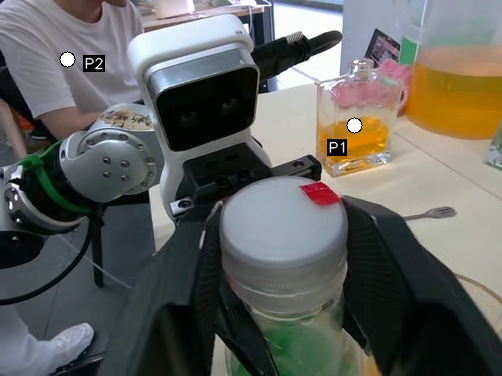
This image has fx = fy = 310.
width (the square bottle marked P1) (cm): 10.1
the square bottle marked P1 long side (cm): 14.4
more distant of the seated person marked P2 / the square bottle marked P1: seated person
